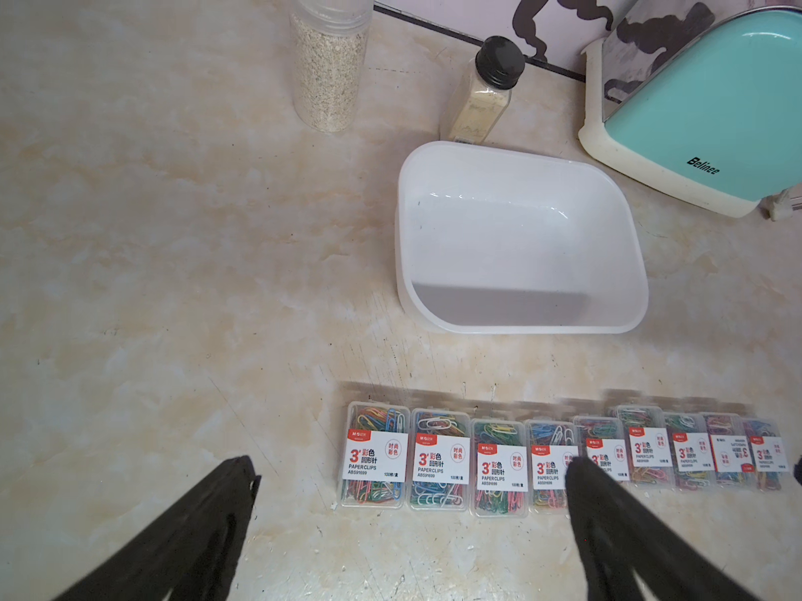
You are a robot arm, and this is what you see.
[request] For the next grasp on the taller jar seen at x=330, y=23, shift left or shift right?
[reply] left
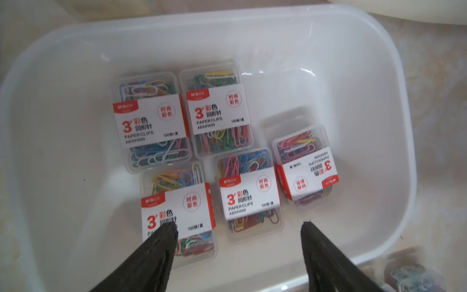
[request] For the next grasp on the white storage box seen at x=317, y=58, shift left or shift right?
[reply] right
